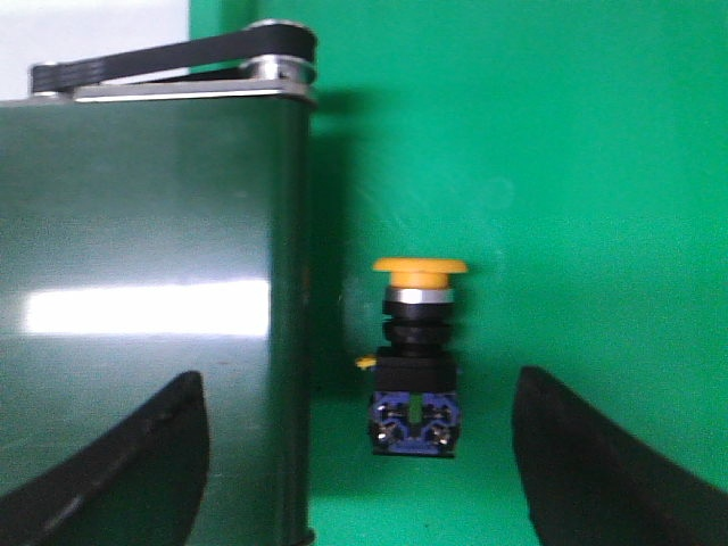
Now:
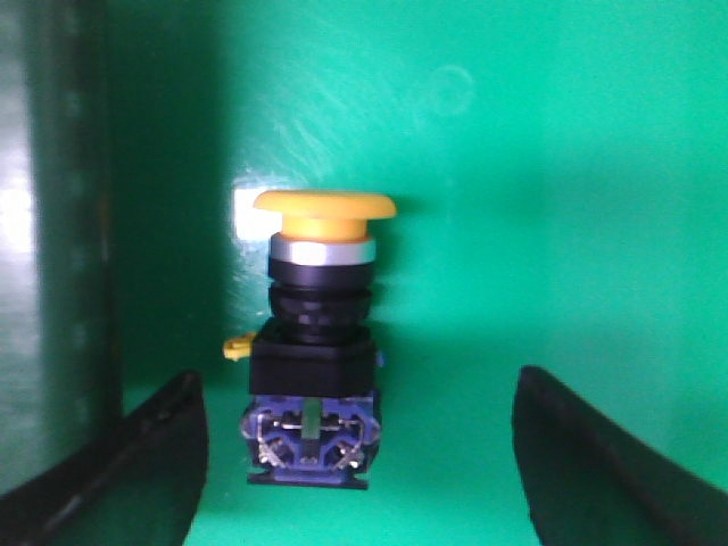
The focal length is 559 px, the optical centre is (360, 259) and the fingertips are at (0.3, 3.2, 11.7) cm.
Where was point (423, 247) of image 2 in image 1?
[484, 298]
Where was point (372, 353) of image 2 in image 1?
[453, 364]
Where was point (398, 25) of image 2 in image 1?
[461, 153]
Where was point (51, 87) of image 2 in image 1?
[285, 186]
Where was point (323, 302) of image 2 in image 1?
[422, 327]
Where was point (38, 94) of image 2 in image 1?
[278, 189]
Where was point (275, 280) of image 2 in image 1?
[389, 315]
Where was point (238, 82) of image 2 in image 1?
[359, 193]
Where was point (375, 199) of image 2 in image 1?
[452, 261]
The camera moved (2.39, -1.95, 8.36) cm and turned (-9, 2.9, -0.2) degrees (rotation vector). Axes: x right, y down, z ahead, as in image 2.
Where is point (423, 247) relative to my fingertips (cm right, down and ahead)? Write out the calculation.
Same point in image 1: (484, 298)
Lens distortion: small
With the camera's turn undone = (484, 298) rotated by (9, -2.9, 0.2) degrees = (455, 210)
Parallax in y = 210 − 247 = -37 px
Pixels from centre = 210 − 259 = -49 px
Depth = (focal length × move down − pixels from centre × move ahead) ÷ parallax = (559 × (-1.95) − (-49) × 8.36) ÷ (-37) = (-1090.05 − (-409.64)) ÷ (-37) = -680.41 ÷ (-37) = 18.4 cm
Right of the camera = (x − centre x) × depth ÷ focal length = (423 − 360) × 18.4 ÷ 559 = 2.1 cm
Down from the camera = (y − centre y) × depth ÷ focal length = (247 − 259) × 18.4 ÷ 559 = -0.4 cm
From the fingertips = (right, down, depth) − fingertips = (2.1, -0.4, 18.4) − (0.3, 3.2, 11.7) = (1.8, -3.6, 6.7) cm
Is that point where the fingertips would close? no
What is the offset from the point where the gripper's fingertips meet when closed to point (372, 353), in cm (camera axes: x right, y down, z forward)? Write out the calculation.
Same point in image 1: (453, 364)
Lens distortion: small
With the camera's turn undone = (453, 364) rotated by (9, -2.9, 0.2) degrees = (423, 275)
Parallax in y = 275 − 353 = -78 px
Pixels from centre = 275 − 259 = 16 px
Depth = (focal length × move down − pixels from centre × move ahead) ÷ parallax = (559 × (-1.95) − 16 × 8.36) ÷ (-78) = (-1090.05 − 133.76) ÷ (-78) = -1223.81 ÷ (-78) = 15.7 cm
Right of the camera = (x − centre x) × depth ÷ focal length = (372 − 360) × 15.7 ÷ 559 = 0.3 cm
Down from the camera = (y − centre y) × depth ÷ focal length = (353 − 259) × 15.7 ÷ 559 = 2.6 cm
From the fingertips = (right, down, depth) − fingertips = (0.3, 2.6, 15.7) − (0.3, 3.2, 11.7) = (0.0, -0.6, 4.0) cm
Is that point where the fingertips would close? no
